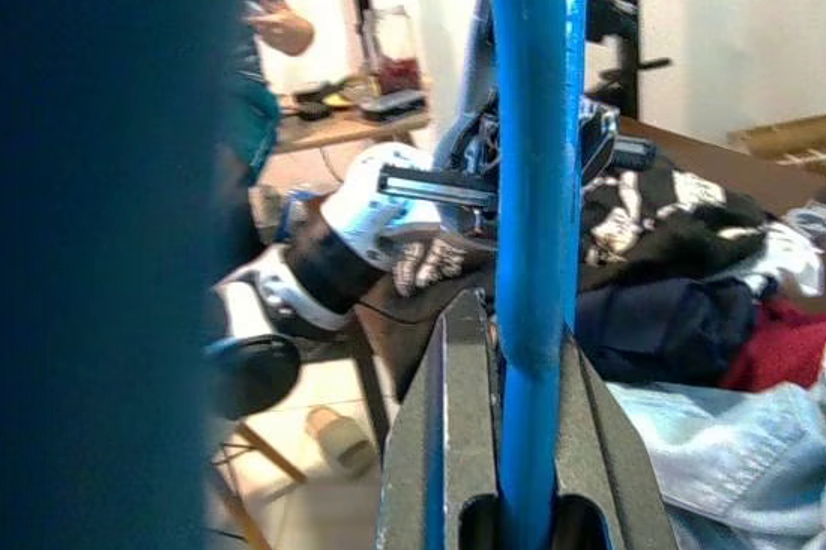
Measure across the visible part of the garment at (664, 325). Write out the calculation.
Real size ≈ 7.0 cm
Edge pixels: (663, 380), (666, 279)
Apparent size = √((666 − 663)² + (380 − 279)²) = 101 px
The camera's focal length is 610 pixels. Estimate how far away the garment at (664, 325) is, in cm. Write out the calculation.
Depth = focal length × real size ÷ apparent size = 610 × 7.0 ÷ 101 = 42.3 cm
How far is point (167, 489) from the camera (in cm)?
7.8
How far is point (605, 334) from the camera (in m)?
0.404
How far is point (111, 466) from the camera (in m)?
0.071
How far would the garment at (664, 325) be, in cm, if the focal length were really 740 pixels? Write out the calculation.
Depth = focal length × real size ÷ apparent size = 740 × 7.0 ÷ 101 = 51.3 cm
